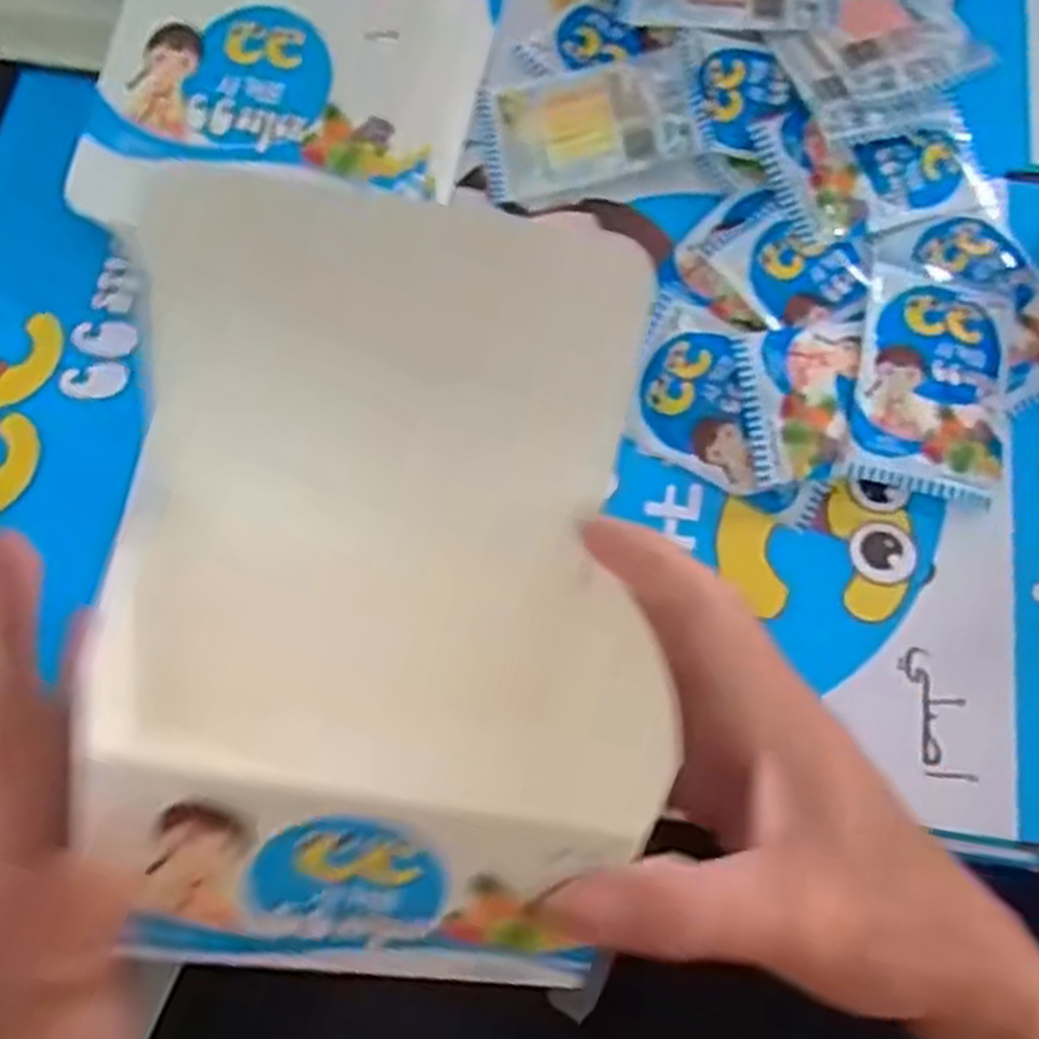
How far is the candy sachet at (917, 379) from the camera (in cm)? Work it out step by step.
Opposite edges: (950, 284), (918, 491)
Real span ≈ 8.9 cm
Span in pixels = √((950 − 918)² + (491 − 284)²) = 209 px
Focal length ≈ 990 px
Depth = focal length × real span ÷ span in pixels = 990 × 8.9 ÷ 209 = 42.2 cm
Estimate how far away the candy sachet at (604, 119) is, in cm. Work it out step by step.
Opposite edges: (485, 155), (690, 109)
Real span ≈ 9.8 cm
Span in pixels = √((690 − 485)² + (155 − 109)²) = 210 px
Depth = focal length × real span ÷ span in pixels = 990 × 9.8 ÷ 210 = 46.2 cm
